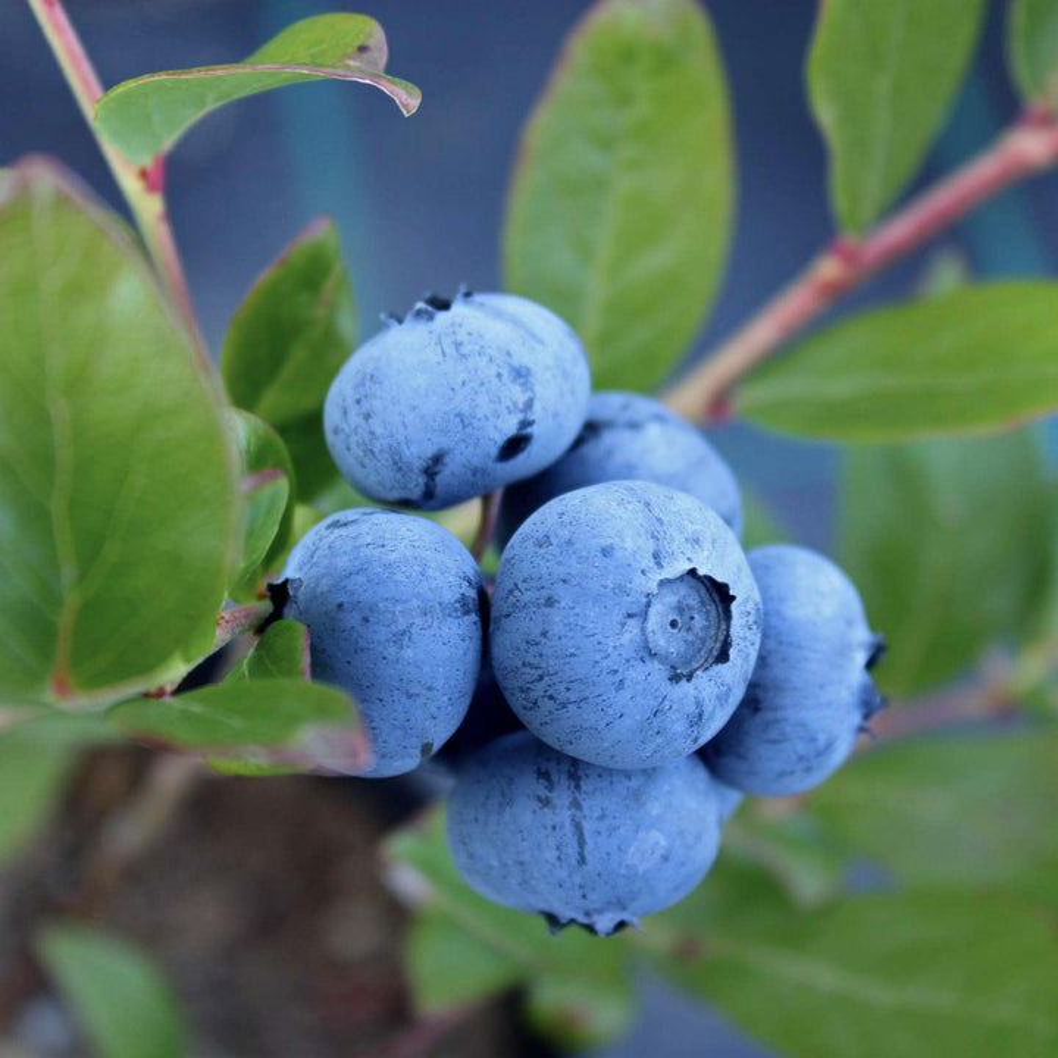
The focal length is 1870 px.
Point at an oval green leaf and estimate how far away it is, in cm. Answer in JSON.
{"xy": [266, 69], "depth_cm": 9.5}
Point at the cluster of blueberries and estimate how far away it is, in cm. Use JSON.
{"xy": [566, 617], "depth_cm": 9.2}
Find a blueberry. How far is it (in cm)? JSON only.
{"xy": [623, 623], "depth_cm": 9.2}
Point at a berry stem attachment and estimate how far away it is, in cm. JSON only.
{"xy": [487, 523], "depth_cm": 11.2}
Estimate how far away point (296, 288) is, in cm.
12.1
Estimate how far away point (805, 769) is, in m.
0.106
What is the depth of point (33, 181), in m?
0.080
